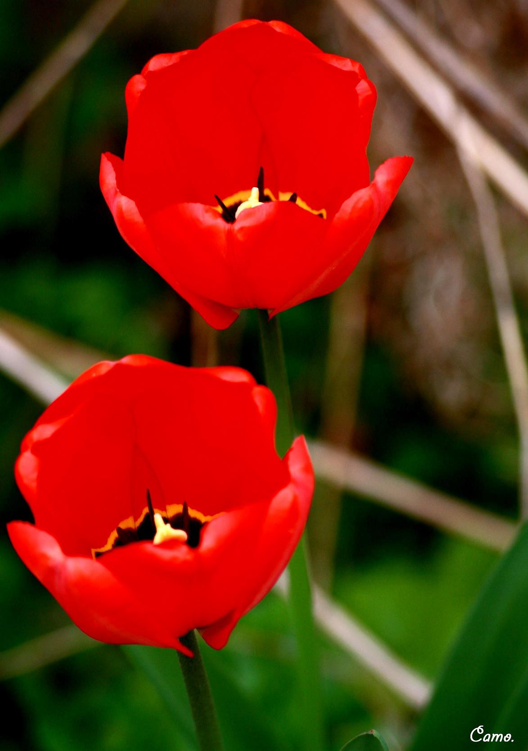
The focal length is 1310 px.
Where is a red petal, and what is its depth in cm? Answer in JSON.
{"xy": [273, 541], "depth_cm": 25.9}
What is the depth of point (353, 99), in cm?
30.8
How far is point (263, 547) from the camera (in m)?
0.260
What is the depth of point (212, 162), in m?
0.335
